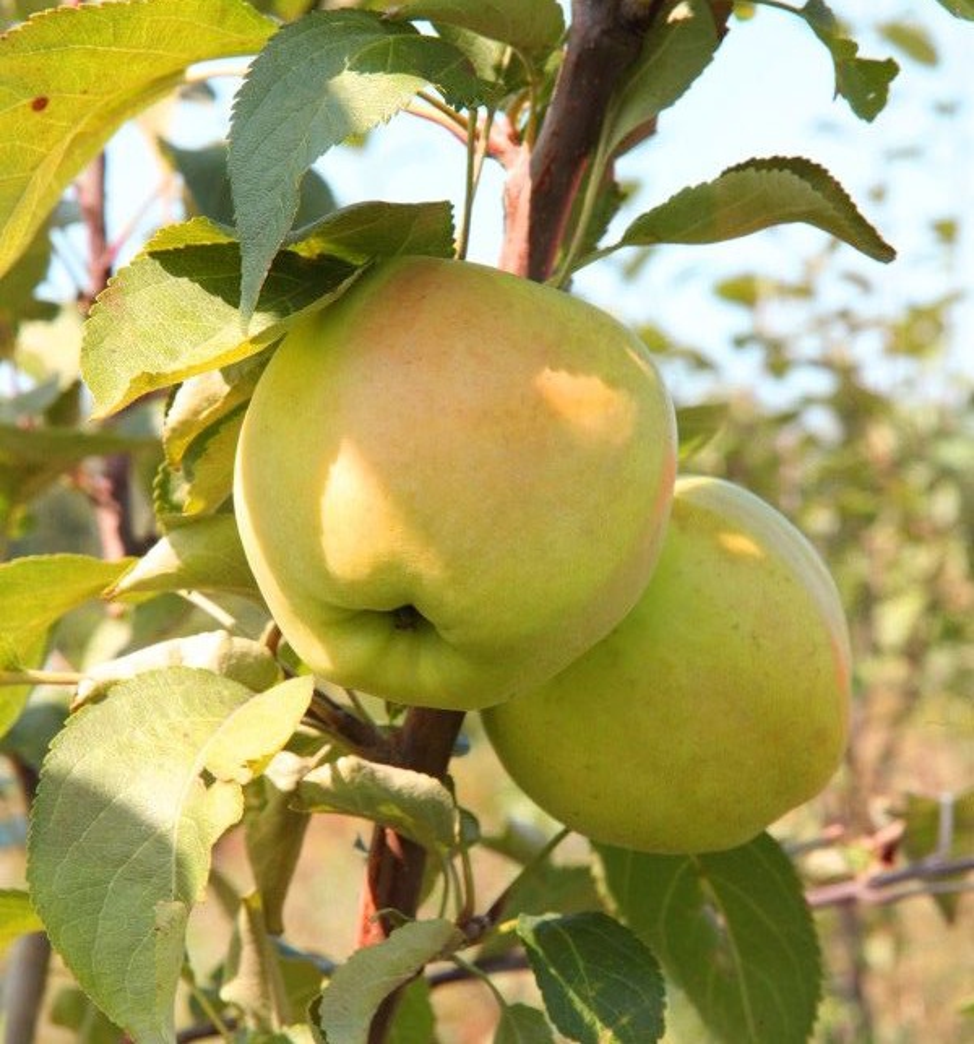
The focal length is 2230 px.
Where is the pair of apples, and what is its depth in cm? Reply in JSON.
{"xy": [541, 556], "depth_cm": 38.1}
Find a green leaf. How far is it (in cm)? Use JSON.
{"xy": [320, 111], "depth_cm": 38.1}
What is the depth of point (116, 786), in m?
0.399
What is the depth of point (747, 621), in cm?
45.1
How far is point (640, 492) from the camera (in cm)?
39.4
